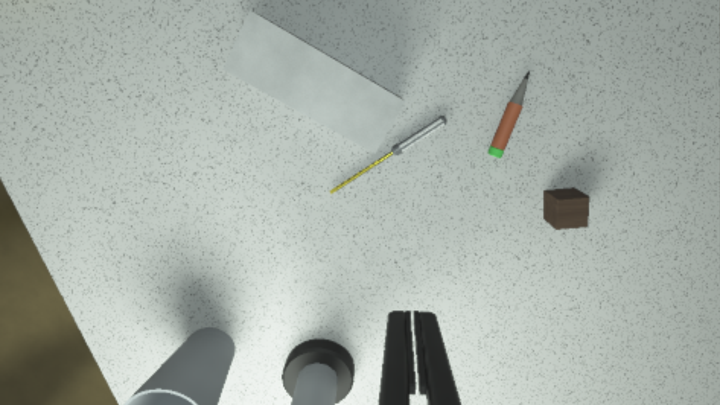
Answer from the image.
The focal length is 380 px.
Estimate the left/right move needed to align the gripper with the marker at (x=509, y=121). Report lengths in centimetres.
right by 11.4 cm
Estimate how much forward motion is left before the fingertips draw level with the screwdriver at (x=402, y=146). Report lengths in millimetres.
263 mm
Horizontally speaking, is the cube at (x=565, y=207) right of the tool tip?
yes
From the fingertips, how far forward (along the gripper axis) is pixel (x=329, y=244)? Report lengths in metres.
0.275 m
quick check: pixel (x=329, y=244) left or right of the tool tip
left
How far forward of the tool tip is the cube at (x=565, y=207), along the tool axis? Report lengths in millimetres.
248 mm
